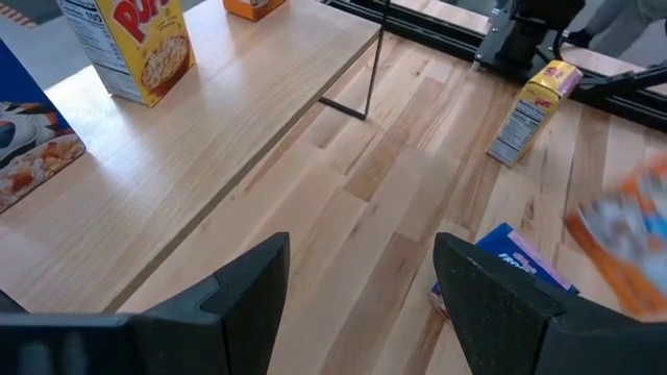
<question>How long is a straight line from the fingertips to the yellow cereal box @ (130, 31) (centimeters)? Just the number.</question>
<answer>24.6</answer>
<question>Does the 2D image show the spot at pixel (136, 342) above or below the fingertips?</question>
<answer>below</answer>
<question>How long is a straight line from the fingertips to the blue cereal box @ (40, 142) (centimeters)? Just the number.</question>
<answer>24.1</answer>
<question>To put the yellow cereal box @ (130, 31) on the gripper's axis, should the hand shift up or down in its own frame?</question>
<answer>up</answer>
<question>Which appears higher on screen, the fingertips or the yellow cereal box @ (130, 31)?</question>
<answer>the yellow cereal box @ (130, 31)</answer>
